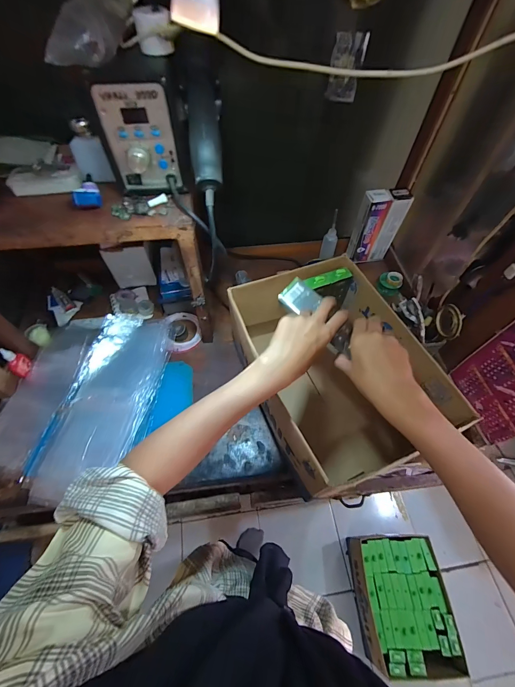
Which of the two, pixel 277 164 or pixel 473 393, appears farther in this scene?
pixel 277 164

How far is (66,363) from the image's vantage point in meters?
0.591

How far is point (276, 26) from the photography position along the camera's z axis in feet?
3.029

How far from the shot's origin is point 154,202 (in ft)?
1.398

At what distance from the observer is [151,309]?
0.695m

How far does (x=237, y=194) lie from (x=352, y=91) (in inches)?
12.76

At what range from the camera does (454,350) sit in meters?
0.573

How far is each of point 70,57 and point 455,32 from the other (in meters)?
0.571

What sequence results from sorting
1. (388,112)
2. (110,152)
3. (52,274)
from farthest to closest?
(52,274) → (388,112) → (110,152)

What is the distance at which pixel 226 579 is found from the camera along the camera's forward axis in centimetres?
41.8

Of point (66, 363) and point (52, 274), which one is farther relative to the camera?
point (52, 274)

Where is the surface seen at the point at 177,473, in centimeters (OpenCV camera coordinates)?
(-8.7, 14.3, 32.1)

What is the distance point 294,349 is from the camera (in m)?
0.357

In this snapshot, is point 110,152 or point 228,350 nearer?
point 110,152

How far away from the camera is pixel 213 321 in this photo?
0.687 m

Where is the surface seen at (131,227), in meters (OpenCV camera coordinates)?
(-0.170, -0.156, 0.405)

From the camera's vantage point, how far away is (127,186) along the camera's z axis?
0.427 meters

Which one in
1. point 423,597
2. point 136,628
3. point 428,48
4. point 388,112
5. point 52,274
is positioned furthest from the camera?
point 423,597

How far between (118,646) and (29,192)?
53.9cm

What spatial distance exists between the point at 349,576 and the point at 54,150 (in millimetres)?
1415

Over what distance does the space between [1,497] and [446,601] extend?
118.5cm

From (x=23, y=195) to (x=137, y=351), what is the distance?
1.023ft

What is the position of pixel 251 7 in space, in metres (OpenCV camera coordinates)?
(-0.018, -0.974, 0.891)
